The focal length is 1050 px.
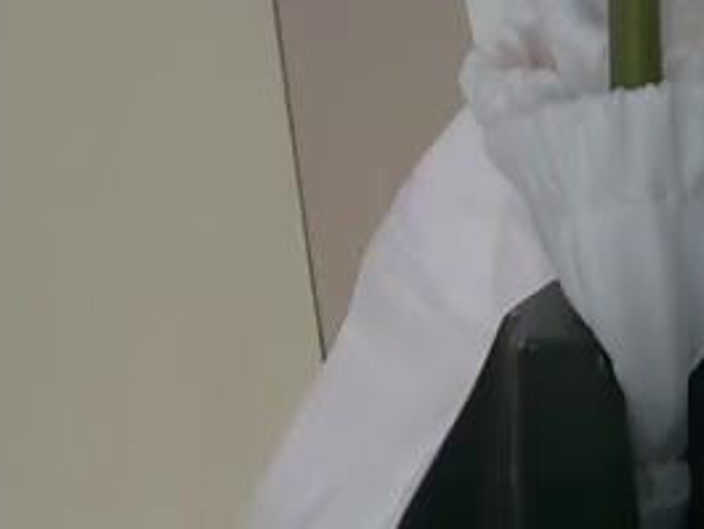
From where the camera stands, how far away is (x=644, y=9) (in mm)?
75

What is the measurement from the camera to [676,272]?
0.070 meters

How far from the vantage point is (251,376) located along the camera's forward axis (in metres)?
0.287

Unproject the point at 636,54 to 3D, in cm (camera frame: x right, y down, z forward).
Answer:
(2.1, -1.5, 7.4)

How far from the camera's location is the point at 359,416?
0.255m

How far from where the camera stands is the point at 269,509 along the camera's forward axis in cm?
26.5

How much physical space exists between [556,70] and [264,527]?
0.668ft

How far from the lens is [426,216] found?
0.253m

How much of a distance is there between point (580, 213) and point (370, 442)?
18.5cm

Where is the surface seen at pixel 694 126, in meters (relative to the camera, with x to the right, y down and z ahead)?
(0.023, -0.009, 0.069)

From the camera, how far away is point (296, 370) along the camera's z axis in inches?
10.98

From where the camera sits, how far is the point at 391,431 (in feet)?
0.812

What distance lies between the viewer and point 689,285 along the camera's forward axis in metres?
0.070

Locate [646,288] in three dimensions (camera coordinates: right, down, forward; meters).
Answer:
(0.020, 0.002, 0.070)
